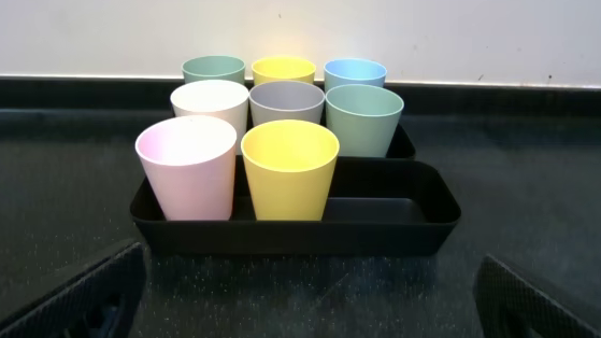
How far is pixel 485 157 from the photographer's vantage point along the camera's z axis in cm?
42.3

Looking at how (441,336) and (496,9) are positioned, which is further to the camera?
(496,9)

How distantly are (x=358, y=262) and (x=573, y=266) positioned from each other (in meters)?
0.181

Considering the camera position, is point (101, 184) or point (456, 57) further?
point (456, 57)

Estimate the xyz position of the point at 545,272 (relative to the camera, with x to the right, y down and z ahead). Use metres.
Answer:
(0.200, 0.085, 0.288)

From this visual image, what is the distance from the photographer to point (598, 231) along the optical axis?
33.1 centimetres

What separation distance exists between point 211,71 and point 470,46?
342mm

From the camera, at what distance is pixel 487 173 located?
399mm

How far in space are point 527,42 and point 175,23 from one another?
465mm

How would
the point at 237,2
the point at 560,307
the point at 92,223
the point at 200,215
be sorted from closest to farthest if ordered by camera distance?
the point at 560,307
the point at 200,215
the point at 92,223
the point at 237,2

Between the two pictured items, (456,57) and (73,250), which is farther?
(456,57)

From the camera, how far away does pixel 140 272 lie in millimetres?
98

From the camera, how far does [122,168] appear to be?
1.254 feet

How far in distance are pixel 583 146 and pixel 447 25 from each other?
235mm

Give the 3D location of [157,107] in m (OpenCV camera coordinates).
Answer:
(-0.202, -0.087, 0.485)

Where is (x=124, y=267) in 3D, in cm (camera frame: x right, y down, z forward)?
(-4.4, 2.5, 8.6)

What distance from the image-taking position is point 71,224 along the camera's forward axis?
0.311 m

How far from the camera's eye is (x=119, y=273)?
84 millimetres

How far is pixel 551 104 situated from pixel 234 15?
0.465 meters

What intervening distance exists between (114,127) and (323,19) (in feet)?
0.998

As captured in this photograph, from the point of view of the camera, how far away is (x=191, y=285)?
263 mm

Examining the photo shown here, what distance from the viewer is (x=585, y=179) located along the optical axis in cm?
39.7

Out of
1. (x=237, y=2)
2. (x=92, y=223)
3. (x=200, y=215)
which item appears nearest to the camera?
(x=200, y=215)
